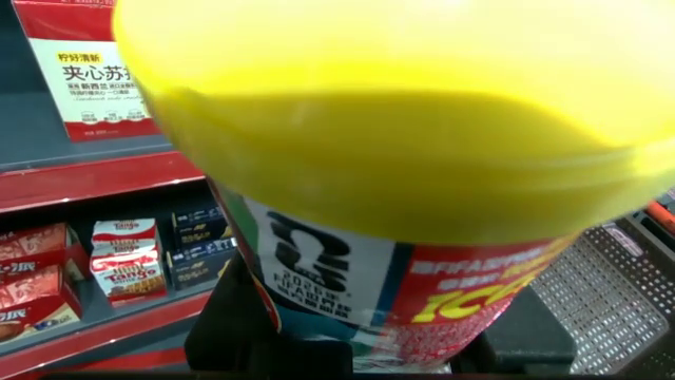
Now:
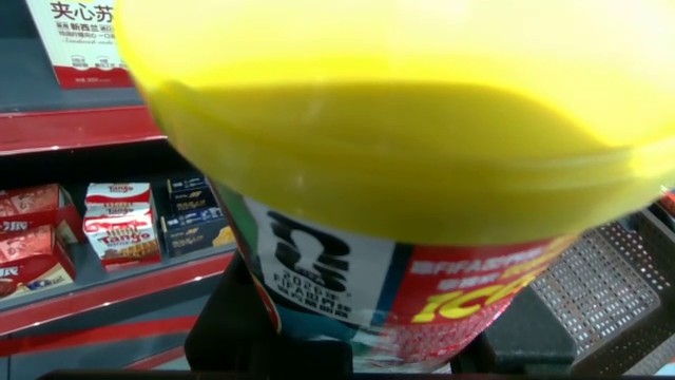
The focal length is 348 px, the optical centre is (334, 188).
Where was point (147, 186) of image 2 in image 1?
[152, 222]
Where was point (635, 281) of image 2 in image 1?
[642, 304]
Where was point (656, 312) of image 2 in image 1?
[665, 338]
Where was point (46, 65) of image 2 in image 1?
[58, 122]
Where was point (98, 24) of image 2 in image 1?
[107, 83]
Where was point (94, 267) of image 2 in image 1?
[100, 305]
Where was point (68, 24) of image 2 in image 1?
[78, 85]
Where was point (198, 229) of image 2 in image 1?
[204, 262]
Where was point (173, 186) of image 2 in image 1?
[178, 220]
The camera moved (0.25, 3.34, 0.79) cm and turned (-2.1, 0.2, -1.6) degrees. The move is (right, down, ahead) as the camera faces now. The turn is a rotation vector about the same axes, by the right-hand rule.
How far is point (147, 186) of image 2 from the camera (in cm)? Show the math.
In image 1: (152, 222)
Lens distortion: small
Corrected for the turn = (152, 222) rotated by (2.1, -0.2, 1.6) degrees = (150, 204)
Parallax in y = 204 - 186 = 18 px
Pixels from centre = 204 - 188 = 16 px
Depth = (focal length * move down - pixels from centre * move ahead) / parallax = (348 * 3.34 - 16 * 0.79) / 18 = (1162.32 - 12.64) / 18 = 1149.68 / 18 = 63.9 cm
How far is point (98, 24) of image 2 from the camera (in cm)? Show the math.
In image 1: (107, 83)
Lens distortion: small
Corrected for the turn = (107, 83) rotated by (2.1, -0.2, 1.6) degrees = (106, 62)
Parallax in y = 62 - 24 = 38 px
Pixels from centre = 62 - 188 = -126 px
Depth = (focal length * move down - pixels from centre * move ahead) / parallax = (348 * 3.34 - (-126) * 0.79) / 38 = (1162.32 - (-99.54)) / 38 = 1261.86 / 38 = 33.2 cm
